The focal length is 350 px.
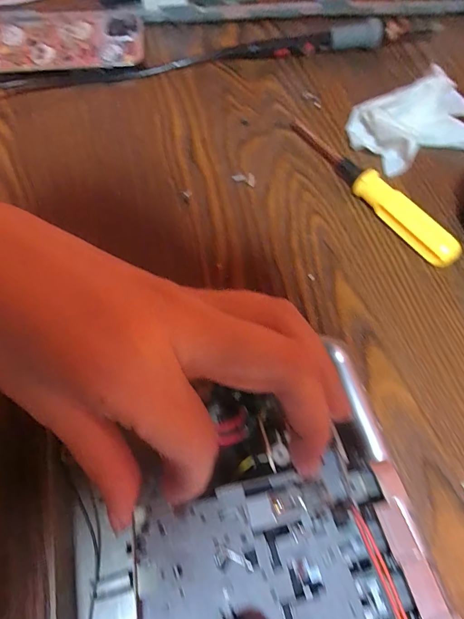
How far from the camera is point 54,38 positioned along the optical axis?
0.321m

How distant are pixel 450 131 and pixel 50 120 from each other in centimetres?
32.9

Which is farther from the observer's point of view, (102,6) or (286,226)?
(102,6)

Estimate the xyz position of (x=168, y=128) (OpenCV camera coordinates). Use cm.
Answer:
(-5.2, -14.7, 28.1)

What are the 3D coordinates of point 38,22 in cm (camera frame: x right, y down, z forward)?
(-18.5, -27.4, 33.1)

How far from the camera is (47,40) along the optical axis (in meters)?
0.323

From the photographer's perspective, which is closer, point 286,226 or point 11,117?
point 286,226

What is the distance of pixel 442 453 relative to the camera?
191mm

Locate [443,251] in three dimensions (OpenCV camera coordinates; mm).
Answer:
(137, -37, 225)

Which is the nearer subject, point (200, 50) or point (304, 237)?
point (304, 237)

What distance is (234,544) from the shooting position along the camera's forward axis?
0.124 m

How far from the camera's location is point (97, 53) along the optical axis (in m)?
0.308

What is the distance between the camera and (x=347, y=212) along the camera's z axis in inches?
9.96

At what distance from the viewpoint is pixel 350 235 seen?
246 mm

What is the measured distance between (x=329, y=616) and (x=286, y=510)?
33mm

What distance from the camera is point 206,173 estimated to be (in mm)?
268

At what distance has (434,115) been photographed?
10.52 inches

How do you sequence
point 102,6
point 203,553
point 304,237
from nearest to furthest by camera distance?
point 203,553, point 304,237, point 102,6

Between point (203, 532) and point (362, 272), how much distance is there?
0.183 metres

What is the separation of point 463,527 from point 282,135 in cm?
27.9

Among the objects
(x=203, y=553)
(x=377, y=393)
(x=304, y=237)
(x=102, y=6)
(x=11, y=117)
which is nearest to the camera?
(x=203, y=553)

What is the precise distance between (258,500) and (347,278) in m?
0.154

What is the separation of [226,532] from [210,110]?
0.299 meters
